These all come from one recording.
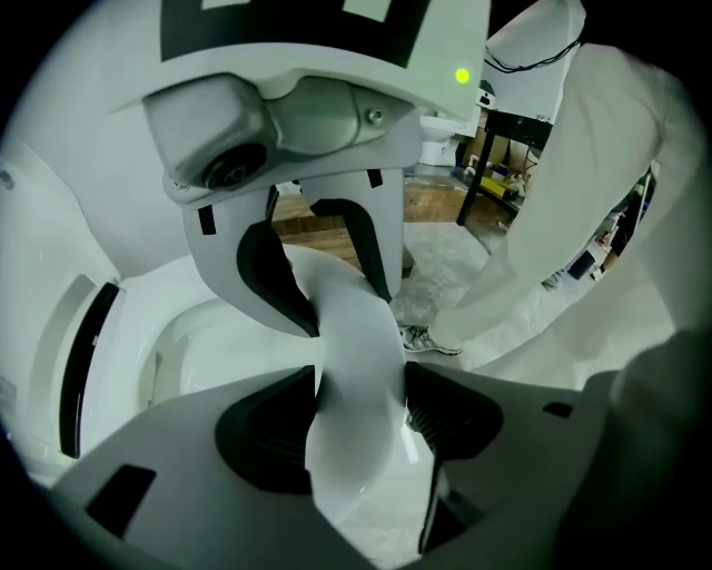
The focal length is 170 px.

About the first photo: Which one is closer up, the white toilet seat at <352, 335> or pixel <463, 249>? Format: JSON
{"result": "white toilet seat at <352, 335>"}
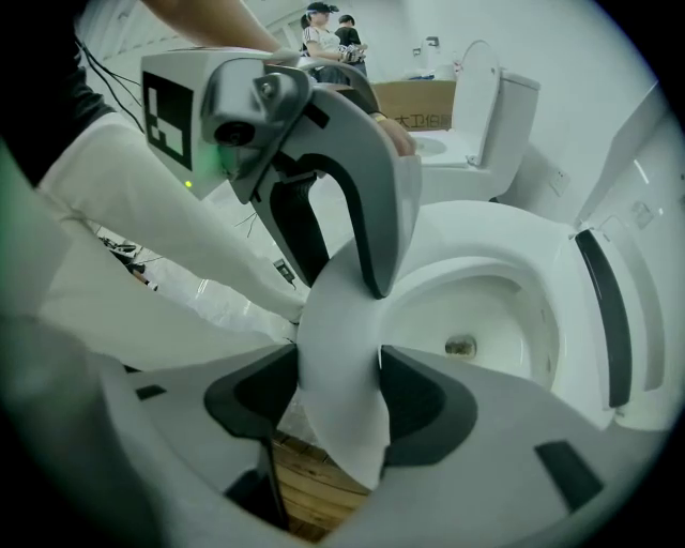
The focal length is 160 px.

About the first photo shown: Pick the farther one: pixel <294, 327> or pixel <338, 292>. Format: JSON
{"result": "pixel <294, 327>"}
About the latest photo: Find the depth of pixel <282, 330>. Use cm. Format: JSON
{"result_cm": 74.5}
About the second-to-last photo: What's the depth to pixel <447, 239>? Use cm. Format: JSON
{"result_cm": 109.4}
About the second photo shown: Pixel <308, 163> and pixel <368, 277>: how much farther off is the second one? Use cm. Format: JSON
{"result_cm": 2.3}
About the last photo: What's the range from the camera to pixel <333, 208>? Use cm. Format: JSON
{"result_cm": 105.5}
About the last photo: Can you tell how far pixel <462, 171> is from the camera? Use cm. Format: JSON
{"result_cm": 42.8}
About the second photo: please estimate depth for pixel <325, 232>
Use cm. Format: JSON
{"result_cm": 95.6}
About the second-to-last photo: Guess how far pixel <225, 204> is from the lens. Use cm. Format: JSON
{"result_cm": 6.3}
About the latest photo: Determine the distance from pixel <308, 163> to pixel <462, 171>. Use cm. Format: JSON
{"result_cm": 63.1}
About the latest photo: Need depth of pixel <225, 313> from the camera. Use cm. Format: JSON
{"result_cm": 89.9}
